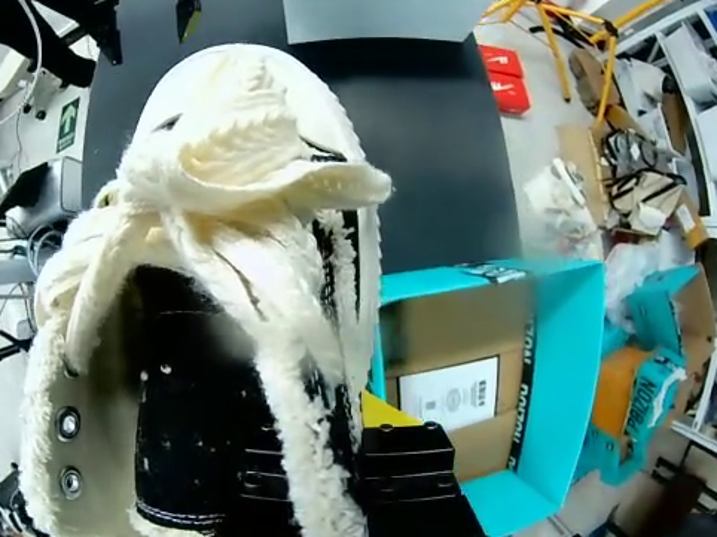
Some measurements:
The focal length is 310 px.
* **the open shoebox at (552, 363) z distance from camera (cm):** 38.0
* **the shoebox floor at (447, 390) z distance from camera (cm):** 43.7
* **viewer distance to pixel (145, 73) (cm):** 35.3
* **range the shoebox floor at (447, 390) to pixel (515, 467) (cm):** 23.5
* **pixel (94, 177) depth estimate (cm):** 35.1
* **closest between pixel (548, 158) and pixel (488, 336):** pixel (488, 336)
